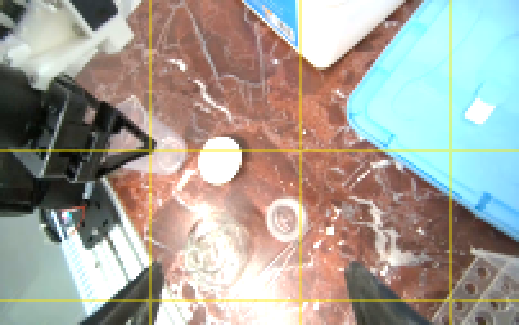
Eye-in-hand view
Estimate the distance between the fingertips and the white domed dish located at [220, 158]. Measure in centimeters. 19.3 cm
